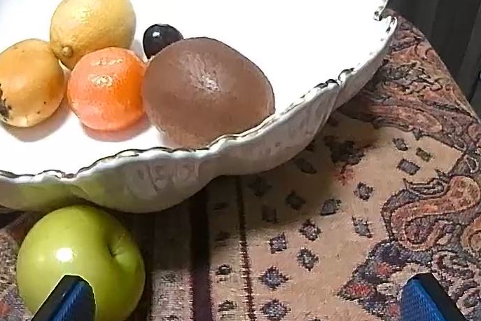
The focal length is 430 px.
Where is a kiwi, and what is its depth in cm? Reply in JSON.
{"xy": [203, 92], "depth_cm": 17.7}
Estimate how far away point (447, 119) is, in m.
0.235
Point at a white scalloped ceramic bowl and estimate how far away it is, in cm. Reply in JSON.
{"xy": [288, 3], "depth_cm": 28.0}
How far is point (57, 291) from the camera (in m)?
0.099
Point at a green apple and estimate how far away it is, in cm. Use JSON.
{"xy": [82, 240], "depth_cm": 13.3}
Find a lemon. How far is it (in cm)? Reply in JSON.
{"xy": [94, 19], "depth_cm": 22.4}
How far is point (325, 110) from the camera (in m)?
0.153
